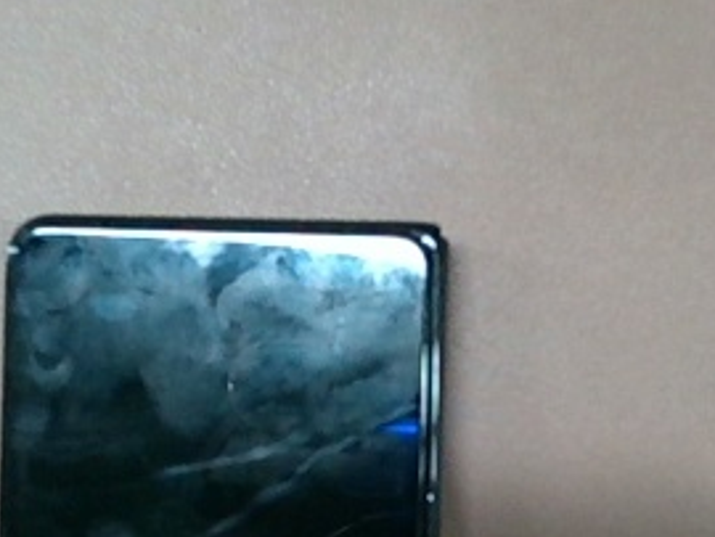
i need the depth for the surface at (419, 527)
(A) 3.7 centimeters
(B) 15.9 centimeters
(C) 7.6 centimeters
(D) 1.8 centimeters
B
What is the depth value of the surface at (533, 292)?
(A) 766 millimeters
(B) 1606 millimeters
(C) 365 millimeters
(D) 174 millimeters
D
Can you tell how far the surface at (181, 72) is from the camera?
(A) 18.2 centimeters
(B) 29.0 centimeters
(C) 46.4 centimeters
A
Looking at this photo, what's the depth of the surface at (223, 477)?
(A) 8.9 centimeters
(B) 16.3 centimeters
B
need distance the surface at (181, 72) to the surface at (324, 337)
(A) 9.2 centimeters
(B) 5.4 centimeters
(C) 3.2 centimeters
B
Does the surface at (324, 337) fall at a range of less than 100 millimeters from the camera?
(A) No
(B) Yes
A
